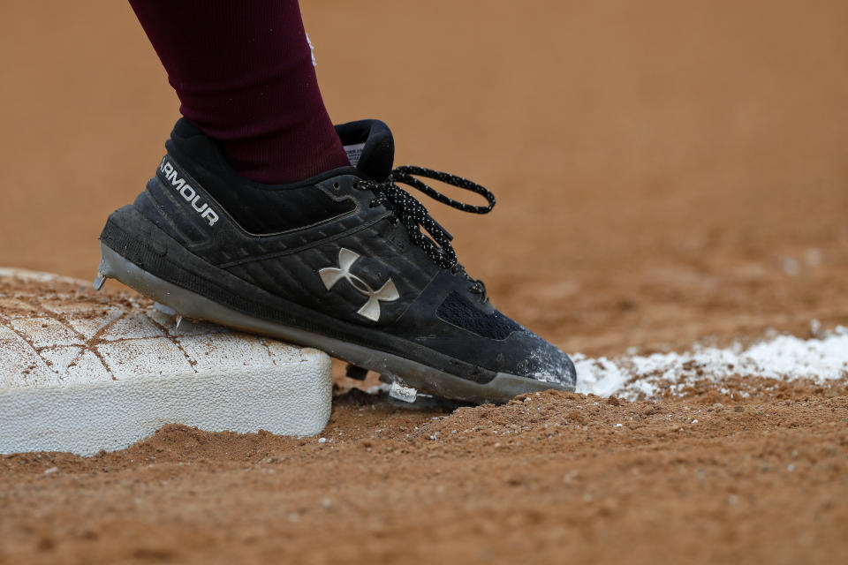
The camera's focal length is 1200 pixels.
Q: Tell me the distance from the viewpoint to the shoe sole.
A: 69.7 cm
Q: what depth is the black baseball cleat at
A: 68.2 cm
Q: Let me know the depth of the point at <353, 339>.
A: 69.7 cm
